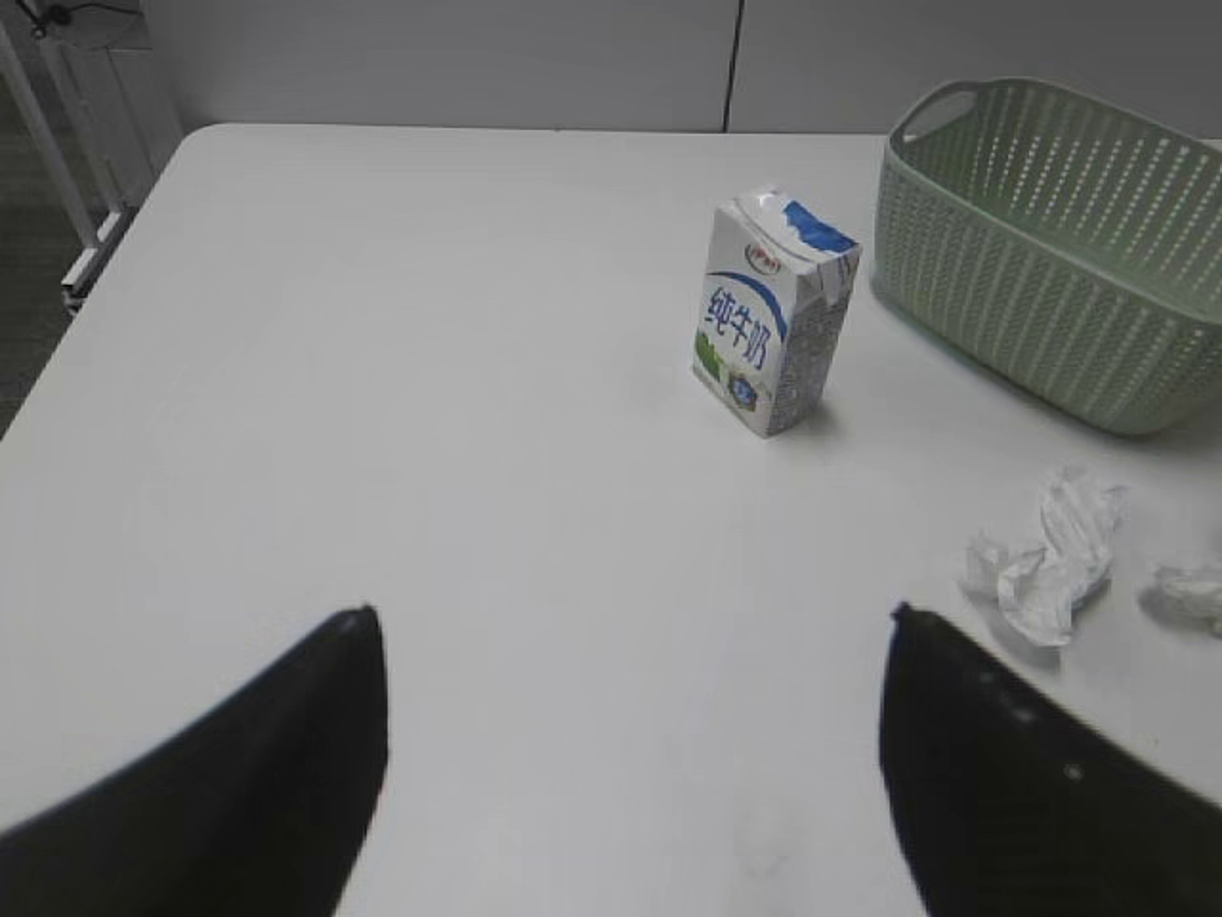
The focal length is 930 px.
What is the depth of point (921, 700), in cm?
10.5
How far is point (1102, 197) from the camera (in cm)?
56.3
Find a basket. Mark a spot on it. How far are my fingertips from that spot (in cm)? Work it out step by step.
Where the fingertips would meet: at (633, 685), depth ~ 12.0 cm
Basket: at (1066, 314), depth ~ 46.2 cm
Forward = object depth - fingertip depth = 46.2 - 12.0 = 34.2 cm
Right of the fingertips ~ 21.8 cm
Down from the fingertips ~ -9.0 cm
Straight-line distance = sqrt(forward**2 + right**2 + down**2) = sqrt(34.2**2 + 21.8**2 + (-9.0)**2) = 41.5 cm
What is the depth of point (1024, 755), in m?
0.084
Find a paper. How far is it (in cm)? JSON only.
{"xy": [1037, 583], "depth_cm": 42.1}
